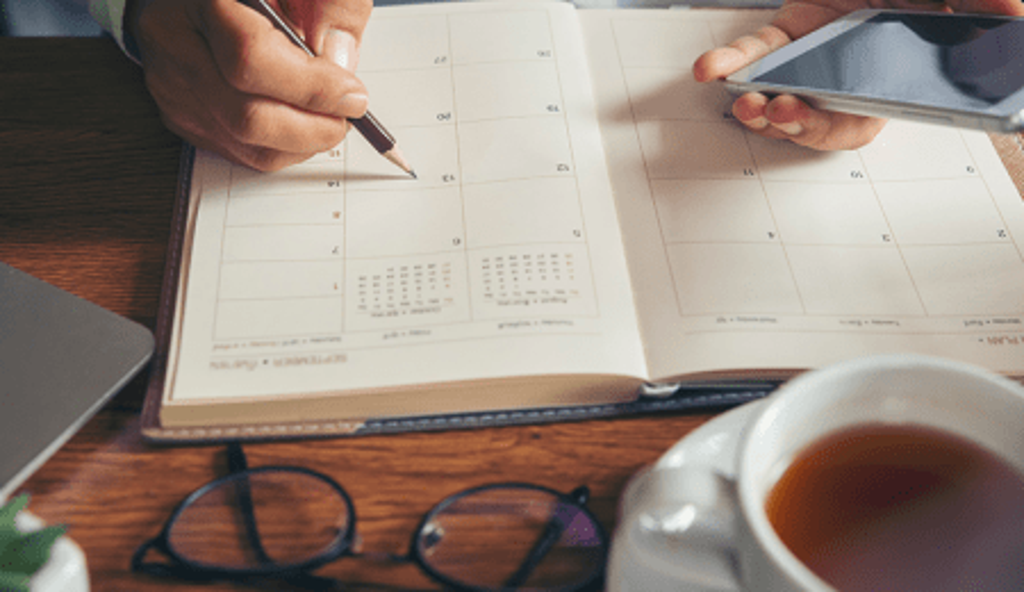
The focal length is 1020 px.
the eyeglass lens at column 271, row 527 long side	2 in
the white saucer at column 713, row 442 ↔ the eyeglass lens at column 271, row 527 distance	5 in
